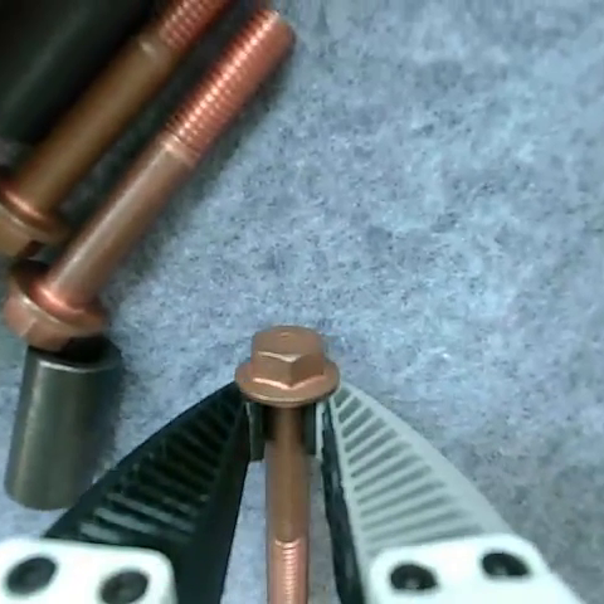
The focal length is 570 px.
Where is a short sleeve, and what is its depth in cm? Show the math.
Position in the image: (59, 423)
Endpoints: (15, 413), (109, 430)
Size in the image = √((109 - 15)² + (430 - 413)²) = 96 px
Actual size ≈ 1.8 cm
Distance from the camera = focal length · actual size / size in the image = 570 · 1.8 / 96 = 10.7 cm
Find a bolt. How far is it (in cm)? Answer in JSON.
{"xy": [287, 503], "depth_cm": 11.8}
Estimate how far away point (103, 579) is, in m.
0.07
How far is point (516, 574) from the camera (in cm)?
7.3
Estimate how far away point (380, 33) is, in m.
0.10
